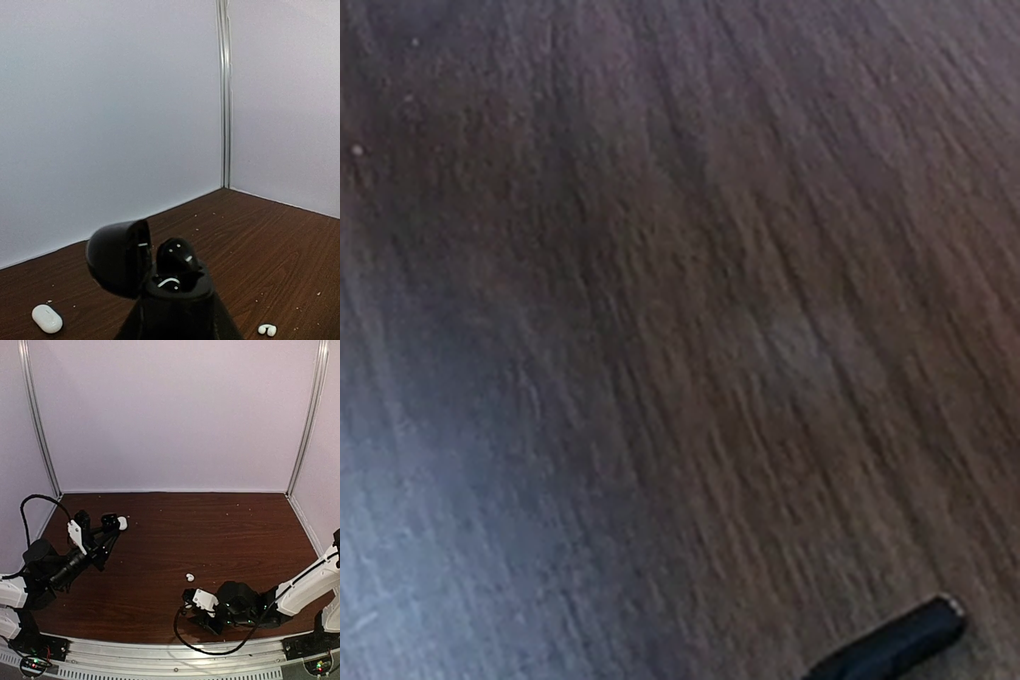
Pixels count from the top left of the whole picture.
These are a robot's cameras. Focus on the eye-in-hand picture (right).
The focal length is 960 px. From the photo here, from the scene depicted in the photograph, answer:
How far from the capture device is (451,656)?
112 mm

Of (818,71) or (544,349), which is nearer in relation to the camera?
(544,349)

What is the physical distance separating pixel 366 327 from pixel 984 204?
0.096 metres

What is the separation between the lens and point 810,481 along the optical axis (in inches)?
4.69

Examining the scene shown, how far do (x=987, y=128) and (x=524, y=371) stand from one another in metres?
0.083

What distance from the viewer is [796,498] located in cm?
11.8

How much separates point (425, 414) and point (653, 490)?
0.035 metres

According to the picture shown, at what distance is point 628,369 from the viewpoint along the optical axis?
5.15 inches

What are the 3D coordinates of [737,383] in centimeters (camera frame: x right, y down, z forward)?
(0.8, 0.6, 12.8)

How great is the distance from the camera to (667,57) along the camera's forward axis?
16.4 cm

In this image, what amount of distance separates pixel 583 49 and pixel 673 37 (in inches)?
0.64

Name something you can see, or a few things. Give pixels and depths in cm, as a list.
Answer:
- dark wood-grain counter (603, 167): 15.2 cm

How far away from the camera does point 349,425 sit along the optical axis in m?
0.131

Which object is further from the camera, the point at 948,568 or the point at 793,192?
the point at 793,192

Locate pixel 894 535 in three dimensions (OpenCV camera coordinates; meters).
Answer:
(0.026, 0.024, 0.114)

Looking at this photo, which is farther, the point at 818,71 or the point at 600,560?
the point at 818,71

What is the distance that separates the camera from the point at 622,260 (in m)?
0.141

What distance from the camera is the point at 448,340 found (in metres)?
0.137
